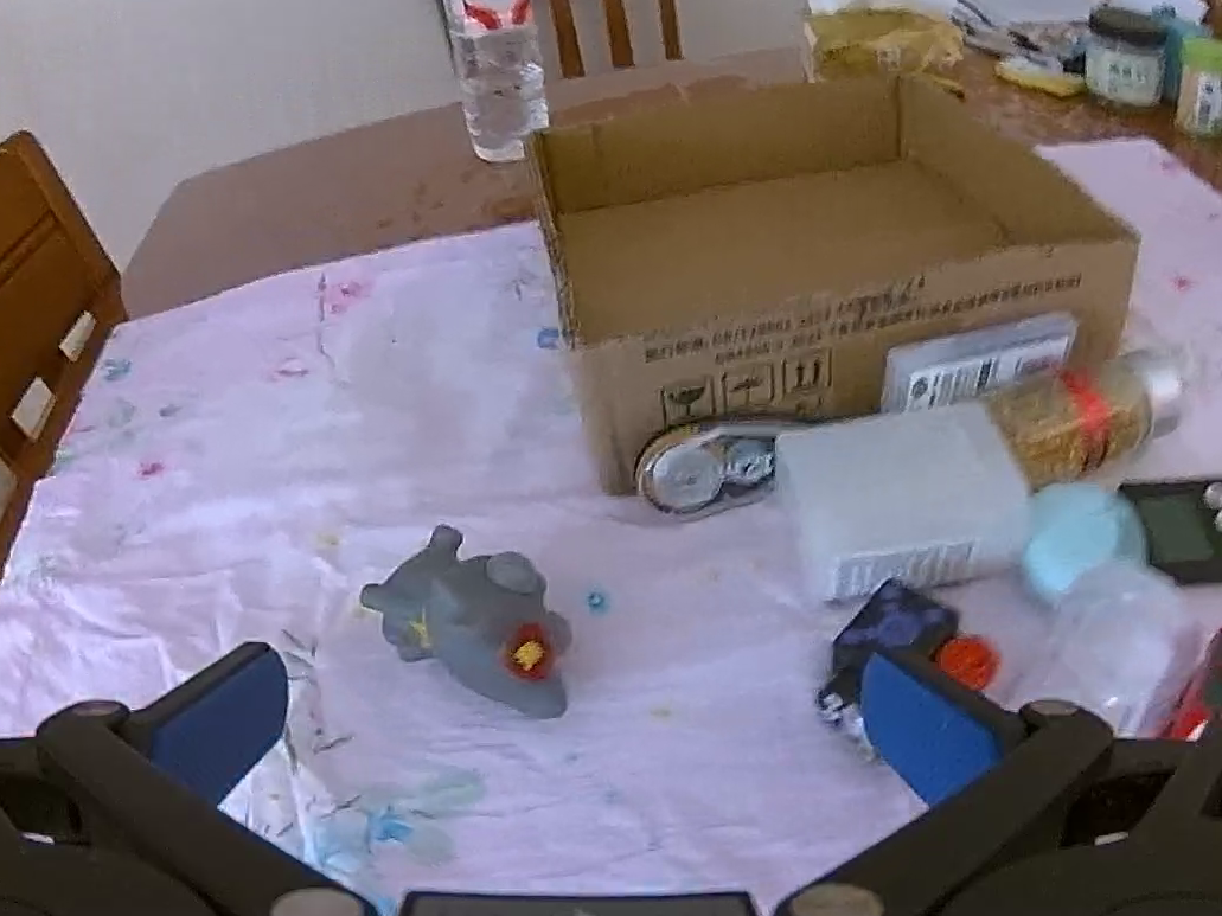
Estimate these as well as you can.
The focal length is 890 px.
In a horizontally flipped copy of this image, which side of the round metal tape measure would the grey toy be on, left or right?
right

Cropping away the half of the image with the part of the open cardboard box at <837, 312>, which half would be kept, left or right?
left

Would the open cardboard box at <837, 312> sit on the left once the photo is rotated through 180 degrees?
yes

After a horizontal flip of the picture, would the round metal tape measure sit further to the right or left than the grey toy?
left

